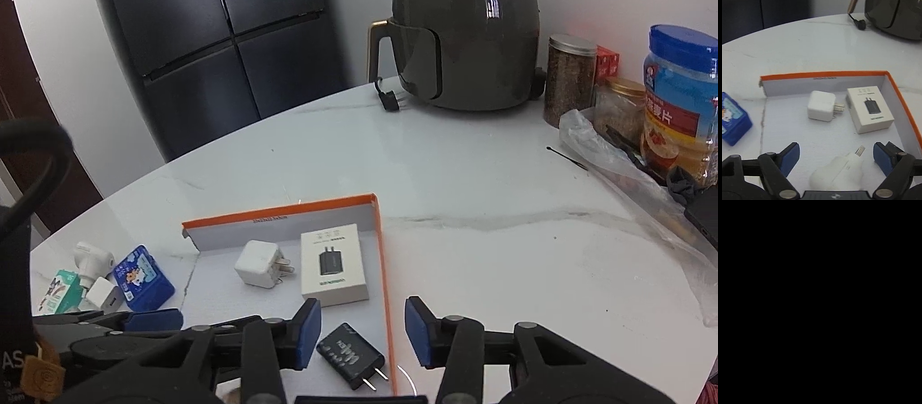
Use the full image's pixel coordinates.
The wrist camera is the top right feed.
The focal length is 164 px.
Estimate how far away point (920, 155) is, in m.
0.205
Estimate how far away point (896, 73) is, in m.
0.368
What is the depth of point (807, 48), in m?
0.397
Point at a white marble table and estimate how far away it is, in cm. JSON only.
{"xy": [816, 46], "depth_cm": 40.6}
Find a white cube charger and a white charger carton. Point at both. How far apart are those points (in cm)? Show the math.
White cube charger: at (822, 106), depth ≈ 24.5 cm
White charger carton: at (869, 110), depth ≈ 25.1 cm
Offset in the image plane ≈ 7.2 cm
Depth offset = 25.1 - 24.5 = 0.6 cm
Straight-line distance = sqrt(offset in the image plane^2 + depth offset^2) = sqrt(7.2^2 + 0.6^2) = 7.2 cm
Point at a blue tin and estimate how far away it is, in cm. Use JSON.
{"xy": [727, 118], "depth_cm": 21.1}
